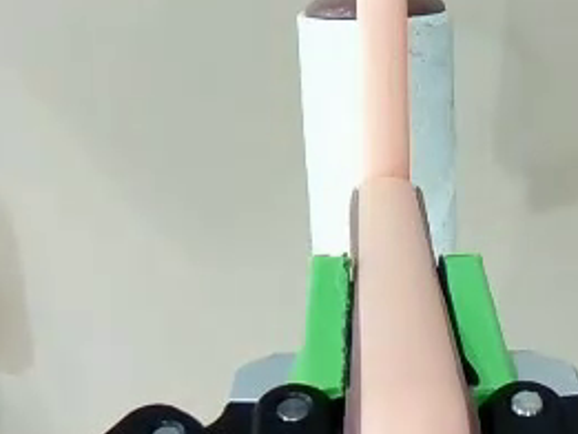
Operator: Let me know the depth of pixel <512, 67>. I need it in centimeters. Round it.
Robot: 31
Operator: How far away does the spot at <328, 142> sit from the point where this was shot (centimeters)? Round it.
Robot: 21
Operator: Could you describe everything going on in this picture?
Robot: A gripper with green fingers and black joints reaches in from the bottom of the view toward a white cylinder with a dark end. A smooth, peach-coloured tapered shape runs up the middle, in front of the cylinder. The background is a plain, pale grey-beige surface with soft shadows.
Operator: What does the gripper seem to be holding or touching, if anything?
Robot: A white cylindrical object
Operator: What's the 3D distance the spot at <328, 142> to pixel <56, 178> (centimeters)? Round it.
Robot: 31
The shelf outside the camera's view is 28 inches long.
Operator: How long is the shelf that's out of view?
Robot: 28 inches
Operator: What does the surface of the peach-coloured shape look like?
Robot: It looks smooth and plain, with soft shading and no obvious pattern.
